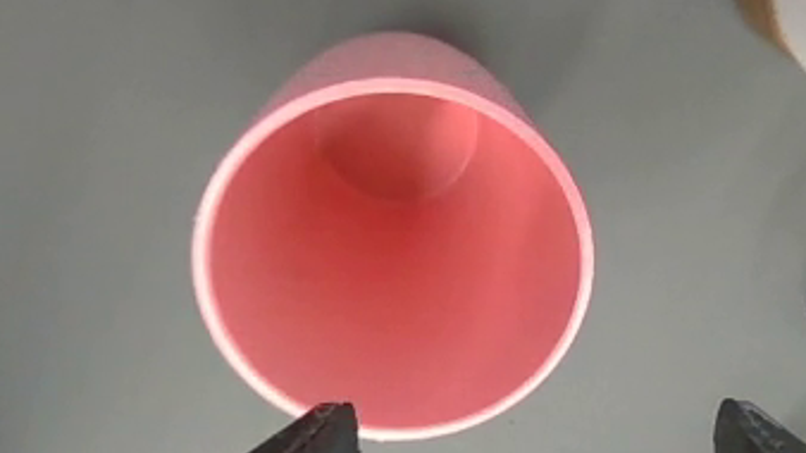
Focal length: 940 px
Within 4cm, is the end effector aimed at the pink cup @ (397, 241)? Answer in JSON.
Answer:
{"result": false}
